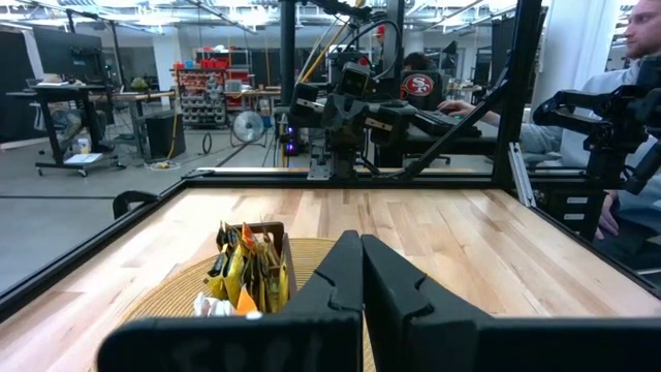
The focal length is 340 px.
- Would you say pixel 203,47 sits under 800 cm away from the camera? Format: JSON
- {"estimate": true}
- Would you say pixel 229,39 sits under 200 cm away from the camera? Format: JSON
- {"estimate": false}
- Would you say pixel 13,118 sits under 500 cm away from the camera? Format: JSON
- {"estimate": true}
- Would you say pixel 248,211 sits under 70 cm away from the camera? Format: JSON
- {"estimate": true}
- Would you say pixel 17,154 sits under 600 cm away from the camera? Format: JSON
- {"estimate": true}
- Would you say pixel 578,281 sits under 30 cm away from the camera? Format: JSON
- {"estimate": false}
